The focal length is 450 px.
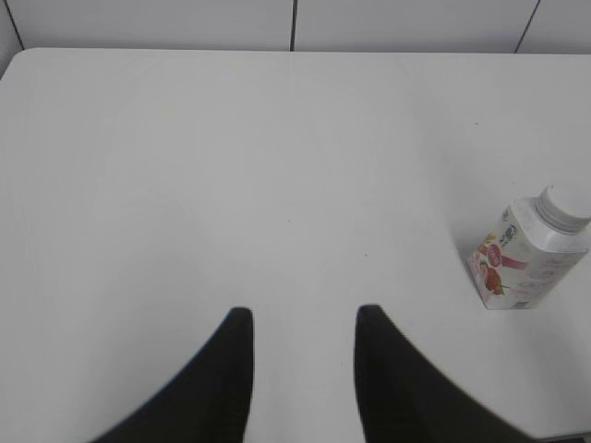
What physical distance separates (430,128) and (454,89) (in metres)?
0.106

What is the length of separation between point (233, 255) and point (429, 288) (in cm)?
18.1

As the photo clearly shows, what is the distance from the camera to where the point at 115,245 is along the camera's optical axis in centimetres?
42.0

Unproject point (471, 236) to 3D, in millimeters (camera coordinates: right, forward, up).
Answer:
(176, 456, -30)

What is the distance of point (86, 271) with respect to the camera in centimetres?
39.8

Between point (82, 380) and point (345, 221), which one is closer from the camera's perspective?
point (82, 380)

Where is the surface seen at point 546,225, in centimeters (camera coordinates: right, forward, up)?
(19.4, 35.5, -1.5)

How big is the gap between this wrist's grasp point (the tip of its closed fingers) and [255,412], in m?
0.236

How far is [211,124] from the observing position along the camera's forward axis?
553 millimetres

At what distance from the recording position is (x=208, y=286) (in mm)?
395

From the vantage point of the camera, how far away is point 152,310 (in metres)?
0.376

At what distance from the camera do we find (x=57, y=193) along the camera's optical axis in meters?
0.459

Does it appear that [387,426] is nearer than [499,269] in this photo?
Yes

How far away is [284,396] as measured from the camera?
334mm

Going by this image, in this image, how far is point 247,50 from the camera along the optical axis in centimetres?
68.6

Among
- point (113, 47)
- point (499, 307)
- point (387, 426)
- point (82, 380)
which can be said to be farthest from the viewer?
point (113, 47)

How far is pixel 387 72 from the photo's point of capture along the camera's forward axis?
662 millimetres

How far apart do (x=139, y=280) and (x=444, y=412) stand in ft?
1.183

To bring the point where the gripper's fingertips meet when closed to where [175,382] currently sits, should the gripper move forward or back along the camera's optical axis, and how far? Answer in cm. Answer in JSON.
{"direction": "back", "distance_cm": 3.6}

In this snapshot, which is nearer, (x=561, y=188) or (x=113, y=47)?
(x=561, y=188)

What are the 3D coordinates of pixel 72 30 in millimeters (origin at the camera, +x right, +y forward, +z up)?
(-311, 640, 245)

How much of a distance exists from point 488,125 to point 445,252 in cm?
23.5

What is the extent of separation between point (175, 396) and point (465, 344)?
0.346 m

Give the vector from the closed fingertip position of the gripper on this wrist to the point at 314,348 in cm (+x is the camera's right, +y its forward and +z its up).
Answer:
(1.2, 24.2, -7.8)

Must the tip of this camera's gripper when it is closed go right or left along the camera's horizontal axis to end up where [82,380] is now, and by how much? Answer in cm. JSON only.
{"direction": "left", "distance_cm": 15.8}

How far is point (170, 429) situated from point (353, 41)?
2.283 feet

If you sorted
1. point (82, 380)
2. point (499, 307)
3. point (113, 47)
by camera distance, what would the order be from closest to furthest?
point (82, 380) → point (499, 307) → point (113, 47)
